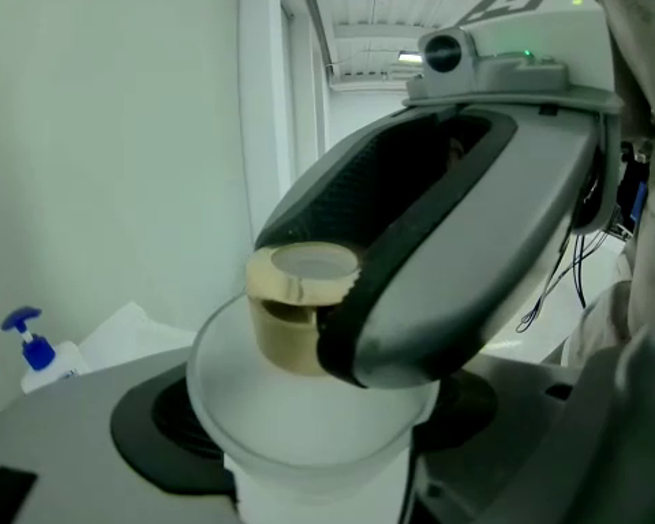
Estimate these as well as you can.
Estimate the distance between the camera and pixel (279, 154). I need it in cm. Just the number.
Answer: 90.9
Estimate the distance between the camera and pixel (172, 234). I need it in cm. Just the number.
Answer: 50.4
Estimate the distance between the camera and pixel (165, 205). I need it in cm. Just the number.
Answer: 46.5
Estimate the distance between the camera and pixel (257, 221). I need it in cm. Just the number.
Answer: 104.0
Estimate the distance between the camera and pixel (152, 309). I need it in cm. Just the number.
Answer: 43.9
Estimate the distance between the camera and pixel (167, 247). I need it in cm. Just the number.
Answer: 48.7
Give the depth of pixel (167, 90) relative to the camera. I need it in cm. Just the number.
Answer: 36.6
Using depth, how far is pixel (172, 234) from pixel (167, 90), in cm? Just the number.
Answer: 42.9
